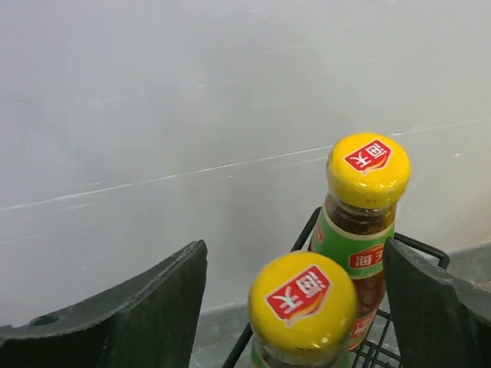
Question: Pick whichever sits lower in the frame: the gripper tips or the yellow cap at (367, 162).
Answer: the gripper tips

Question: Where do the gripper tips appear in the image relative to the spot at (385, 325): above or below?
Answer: above

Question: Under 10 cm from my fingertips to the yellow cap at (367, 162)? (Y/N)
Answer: Y

